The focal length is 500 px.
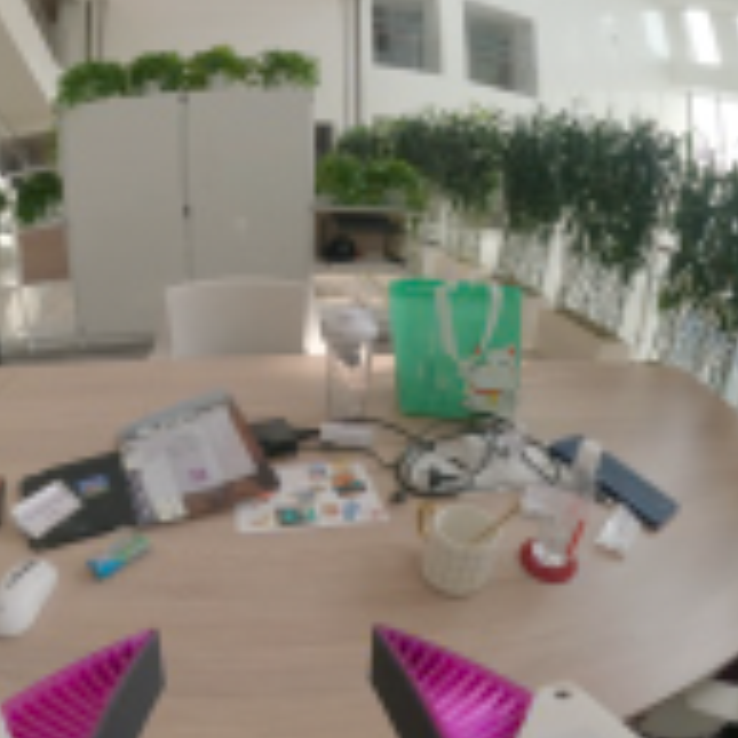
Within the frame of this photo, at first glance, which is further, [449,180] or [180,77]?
[449,180]

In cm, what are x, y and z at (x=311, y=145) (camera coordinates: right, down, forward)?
(-29.4, -139.8, 288.2)

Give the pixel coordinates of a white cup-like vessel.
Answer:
(477, 534)

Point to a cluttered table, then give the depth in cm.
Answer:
(203,655), 42.6 cm

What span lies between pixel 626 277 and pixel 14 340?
415.3cm

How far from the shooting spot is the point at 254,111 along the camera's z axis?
2.709m

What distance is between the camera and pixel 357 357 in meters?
0.859

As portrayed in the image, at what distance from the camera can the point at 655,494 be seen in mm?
779

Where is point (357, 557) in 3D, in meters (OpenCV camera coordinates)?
(-0.009, 0.234, 0.597)

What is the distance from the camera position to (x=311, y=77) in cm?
282.3

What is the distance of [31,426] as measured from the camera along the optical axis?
2.571 feet

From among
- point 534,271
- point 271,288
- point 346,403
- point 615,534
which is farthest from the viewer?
point 534,271

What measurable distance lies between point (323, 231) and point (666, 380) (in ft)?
8.264

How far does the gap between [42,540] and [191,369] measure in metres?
0.612

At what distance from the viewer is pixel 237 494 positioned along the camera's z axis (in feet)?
2.164

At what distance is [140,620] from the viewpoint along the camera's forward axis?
0.449 meters

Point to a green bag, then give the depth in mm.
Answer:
(460,346), 908 mm

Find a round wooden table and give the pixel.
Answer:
(231, 620)

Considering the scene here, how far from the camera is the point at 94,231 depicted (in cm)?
267.2

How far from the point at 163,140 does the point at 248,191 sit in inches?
24.67

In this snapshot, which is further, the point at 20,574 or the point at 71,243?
the point at 71,243
